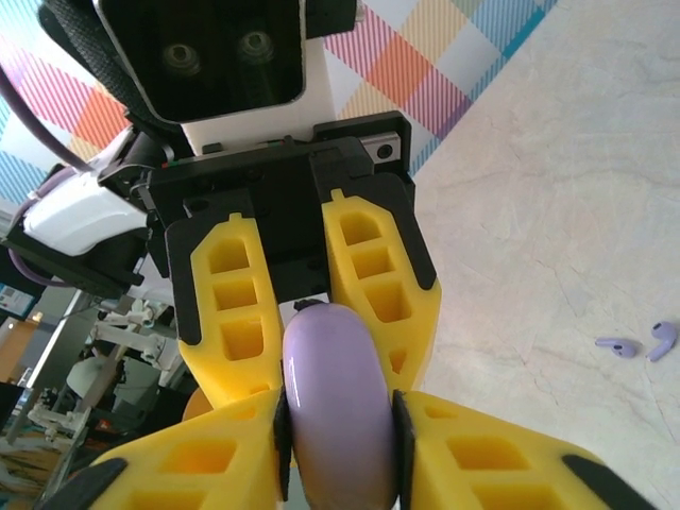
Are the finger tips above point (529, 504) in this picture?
Yes.

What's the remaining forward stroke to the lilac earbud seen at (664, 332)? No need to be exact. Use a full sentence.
The lilac earbud seen at (664, 332) lies ahead of the gripper tips, along the gripper axis, by 0.19 metres.

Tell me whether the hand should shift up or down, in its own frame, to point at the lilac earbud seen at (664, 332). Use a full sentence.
In the gripper's own frame, the vertical direction toward the lilac earbud seen at (664, 332) is down.

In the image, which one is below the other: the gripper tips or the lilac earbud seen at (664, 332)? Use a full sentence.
The gripper tips appear below the lilac earbud seen at (664, 332) in the image.

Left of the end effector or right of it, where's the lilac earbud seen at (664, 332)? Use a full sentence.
Aligning the TCP with the lilac earbud seen at (664, 332) requires a shift to the right.

